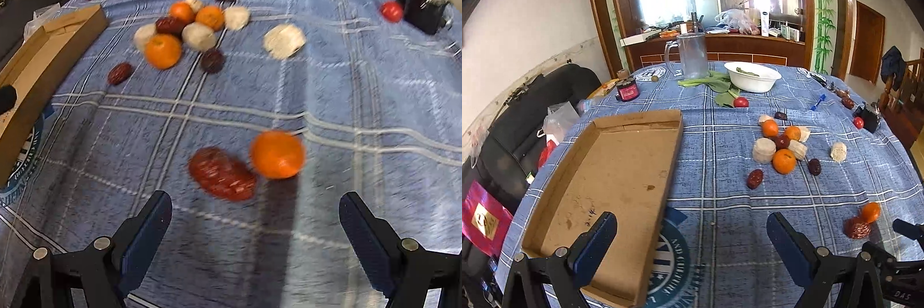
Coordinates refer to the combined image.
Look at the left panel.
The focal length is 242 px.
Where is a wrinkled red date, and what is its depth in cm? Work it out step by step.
Location: (223, 174)
Endpoints: (192, 155), (253, 195)
Span in pixels = √((253 − 192)² + (195 − 155)²) = 73 px
Real span ≈ 4.5 cm
Depth = focal length × real span / span in pixels = 242 × 4.5 / 73 = 14.9 cm
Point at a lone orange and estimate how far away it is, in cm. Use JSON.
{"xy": [277, 154], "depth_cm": 13.8}
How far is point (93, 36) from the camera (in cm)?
28.7
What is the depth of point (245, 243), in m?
0.133
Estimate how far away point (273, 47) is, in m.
0.222
